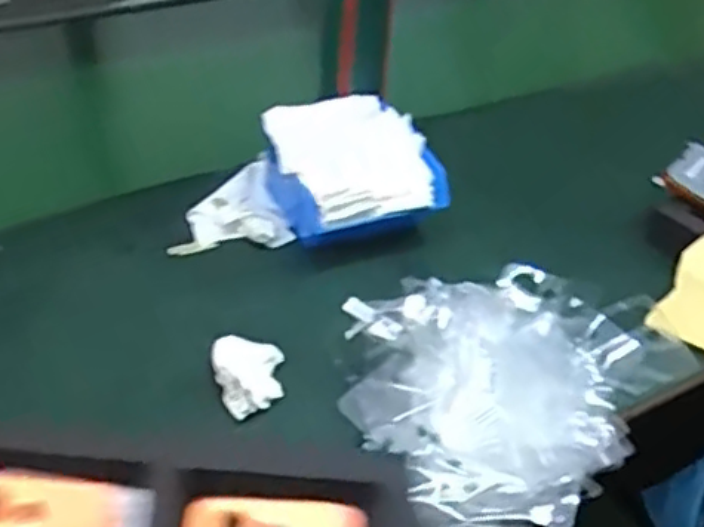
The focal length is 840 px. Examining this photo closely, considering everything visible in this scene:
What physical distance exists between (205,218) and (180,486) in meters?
0.329

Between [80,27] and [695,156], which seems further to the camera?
[80,27]

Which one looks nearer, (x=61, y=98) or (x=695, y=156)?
(x=695, y=156)

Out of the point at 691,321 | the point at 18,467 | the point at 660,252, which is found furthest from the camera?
the point at 660,252

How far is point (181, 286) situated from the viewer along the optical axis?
64.9cm

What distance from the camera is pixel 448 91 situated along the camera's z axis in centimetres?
147.6

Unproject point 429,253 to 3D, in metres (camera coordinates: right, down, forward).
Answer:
(0.065, -0.008, 0.713)

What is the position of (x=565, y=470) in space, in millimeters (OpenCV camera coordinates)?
(131, 127, 513)

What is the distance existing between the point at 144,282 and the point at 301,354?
0.462 feet

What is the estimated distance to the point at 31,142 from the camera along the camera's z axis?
3.471 ft

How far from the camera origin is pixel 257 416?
556mm

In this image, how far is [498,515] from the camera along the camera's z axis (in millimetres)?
486

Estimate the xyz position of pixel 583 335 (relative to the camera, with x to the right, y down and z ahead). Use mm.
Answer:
(163, 51, 590)

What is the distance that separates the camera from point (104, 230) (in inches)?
26.60

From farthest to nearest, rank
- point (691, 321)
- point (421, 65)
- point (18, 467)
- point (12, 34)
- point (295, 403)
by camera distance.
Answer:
point (421, 65), point (12, 34), point (691, 321), point (295, 403), point (18, 467)

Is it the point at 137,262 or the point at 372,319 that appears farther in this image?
the point at 137,262

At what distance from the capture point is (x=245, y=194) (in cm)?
74.8

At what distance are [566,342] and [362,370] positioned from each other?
14.4 cm

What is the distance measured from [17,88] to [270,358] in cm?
60.8

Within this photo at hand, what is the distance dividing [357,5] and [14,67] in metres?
0.484

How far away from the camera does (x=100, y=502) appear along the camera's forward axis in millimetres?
405

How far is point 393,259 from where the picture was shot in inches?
27.30

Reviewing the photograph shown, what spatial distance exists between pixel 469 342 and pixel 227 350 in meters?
0.168
